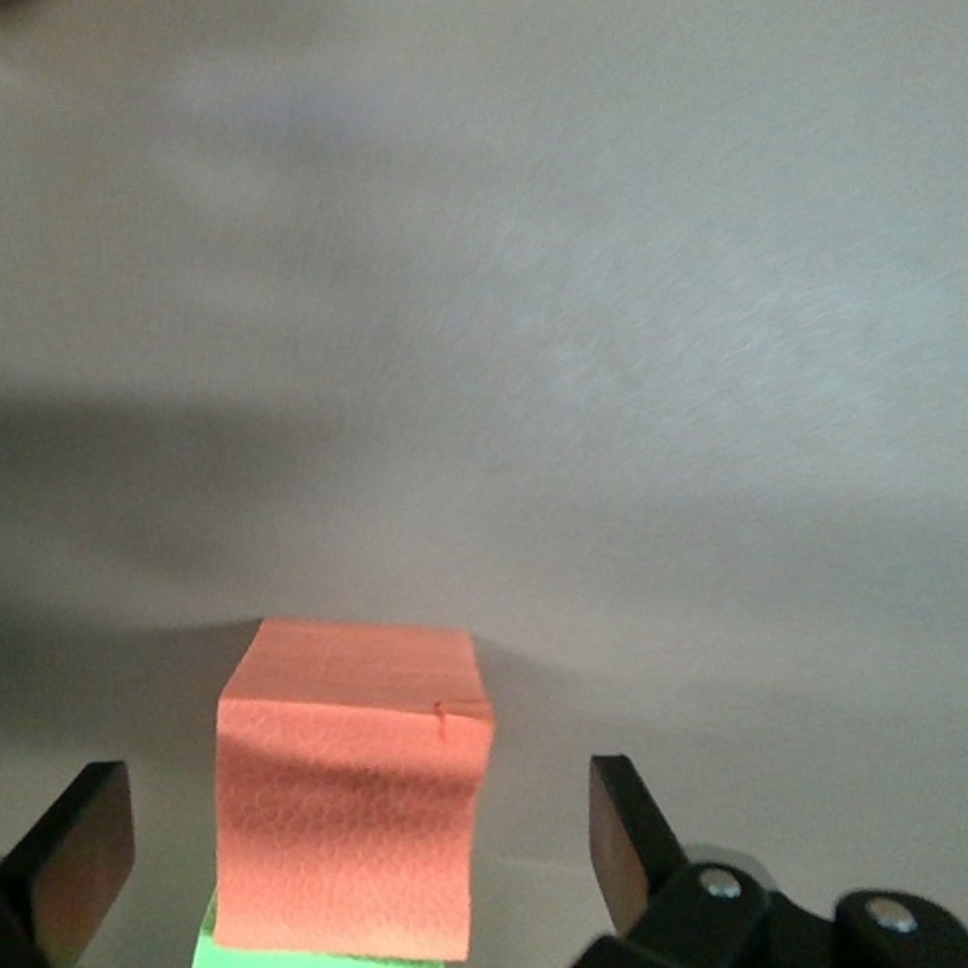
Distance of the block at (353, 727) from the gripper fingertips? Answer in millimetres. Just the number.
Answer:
10
